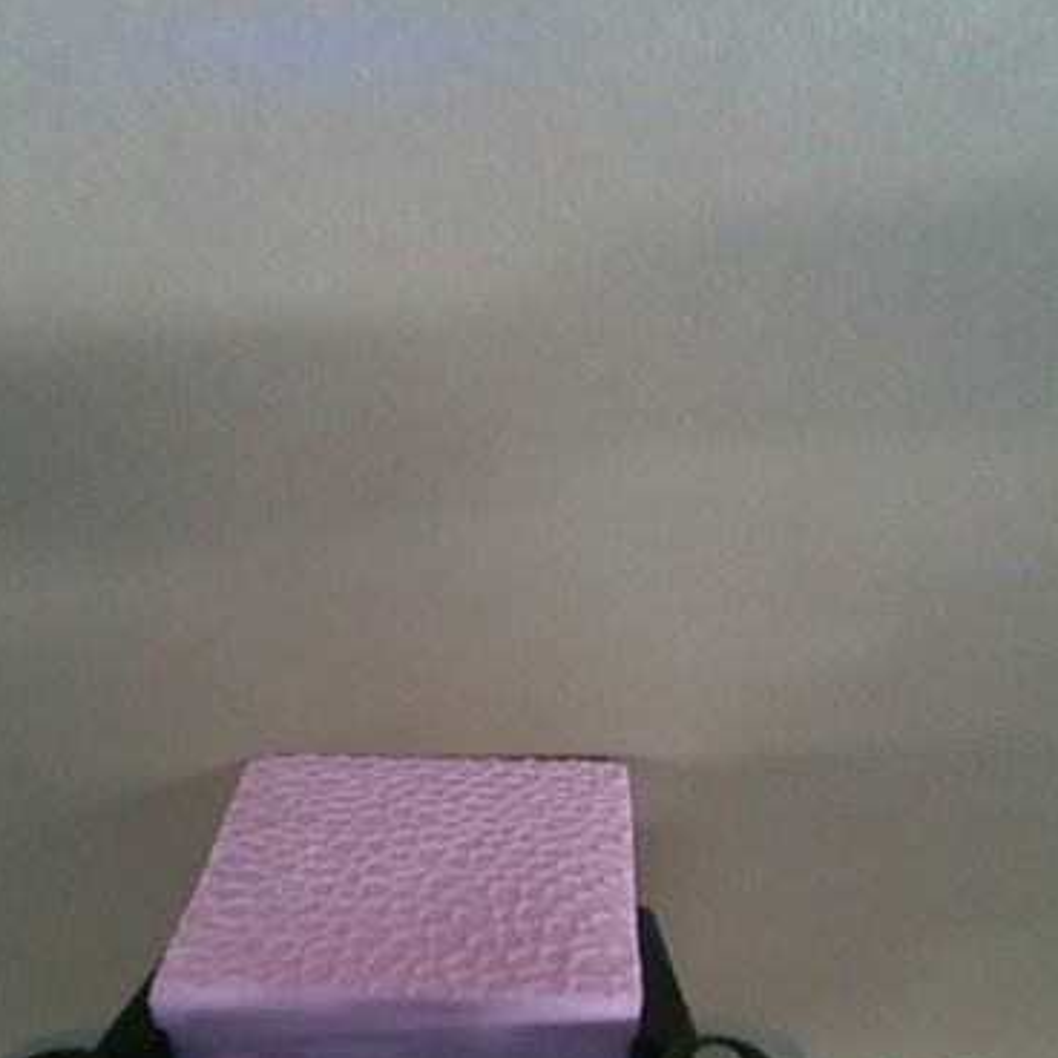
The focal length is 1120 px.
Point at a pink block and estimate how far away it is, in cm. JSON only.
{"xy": [395, 993], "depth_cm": 11.8}
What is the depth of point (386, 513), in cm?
16.3
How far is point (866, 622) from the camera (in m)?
0.170
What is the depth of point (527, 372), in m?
0.156
